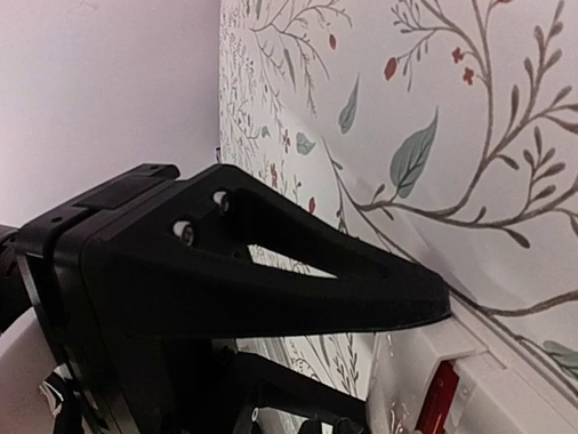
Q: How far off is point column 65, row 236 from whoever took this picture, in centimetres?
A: 7.6
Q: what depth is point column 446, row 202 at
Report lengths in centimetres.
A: 9.5
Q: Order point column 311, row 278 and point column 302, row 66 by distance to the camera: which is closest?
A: point column 311, row 278
